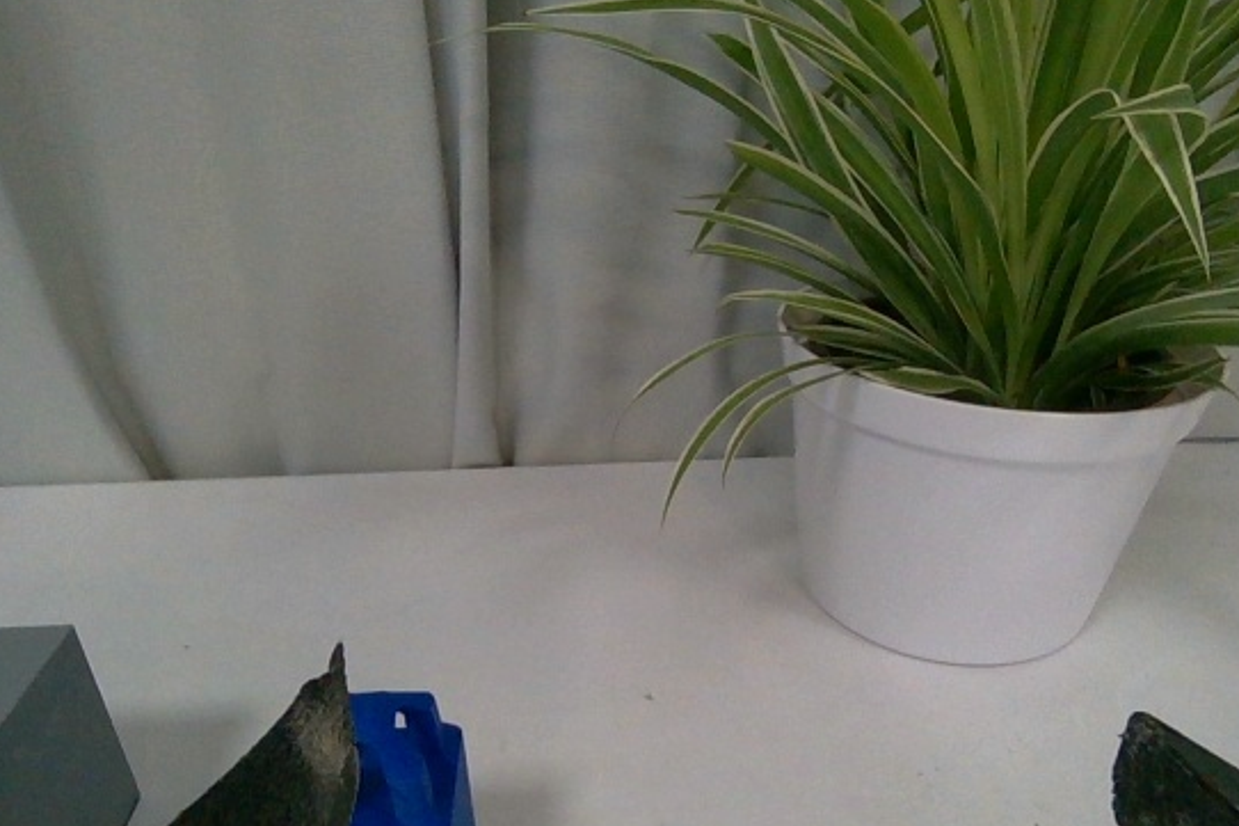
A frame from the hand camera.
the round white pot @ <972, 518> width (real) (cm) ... 14.4
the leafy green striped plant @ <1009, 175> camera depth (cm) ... 31.7
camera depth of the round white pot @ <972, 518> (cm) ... 35.8
